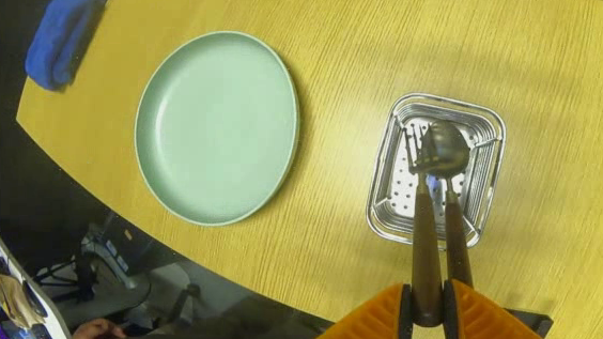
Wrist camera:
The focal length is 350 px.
Query: Which has the lower depth value, the surface at x=559, y=133 or the surface at x=200, y=133?
Result: The surface at x=559, y=133.
Query: Estimate how far from the lens the surface at x=499, y=79 is.
Result: 0.278 m.
Query: Find the depth of the surface at x=410, y=20.
Result: 0.308 m.
Query: From this vantage point, how far off is the surface at x=188, y=193?
Result: 0.379 m.
Query: Say the depth of the surface at x=273, y=295.
Result: 0.350 m.
Query: Depth of the surface at x=315, y=155 from the viewer?
Result: 0.335 m.
